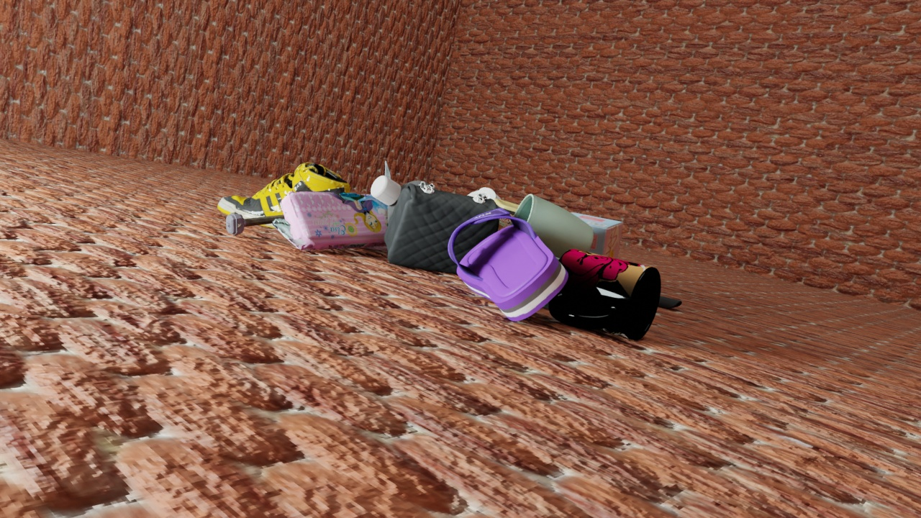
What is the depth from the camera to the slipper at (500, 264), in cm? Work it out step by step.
Edges: (468, 219), (541, 308)
Real size across the view ≈ 13.7 cm
Size in the image = √((541 - 468)² + (308 - 219)²) = 115 px
Focal length ≈ 660 px
Depth = focal length · real size / size in the image = 660 · 13.7 / 115 = 78.6 cm
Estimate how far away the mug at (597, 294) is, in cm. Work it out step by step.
Edges: (550, 300), (652, 322)
Real size across the view ≈ 11.5 cm
Size in the image = √((652 - 550)² + (322 - 300)²) = 104 px
Depth = focal length · real size / size in the image = 660 · 11.5 / 104 = 73.0 cm
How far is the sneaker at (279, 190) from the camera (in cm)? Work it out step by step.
Edges: (223, 214), (337, 173)
Real size across the view ≈ 20.9 cm
Size in the image = √((337 - 223)² + (214 - 173)²) = 121 px
Depth = focal length · real size / size in the image = 660 · 20.9 / 121 = 114.0 cm
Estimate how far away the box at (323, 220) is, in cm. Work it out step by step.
Edges: (273, 221), (387, 221)
Real size across the view ≈ 17.4 cm
Size in the image = 387 - 273 = 114 px
Depth = focal length · real size / size in the image = 660 · 17.4 / 114 = 100.7 cm
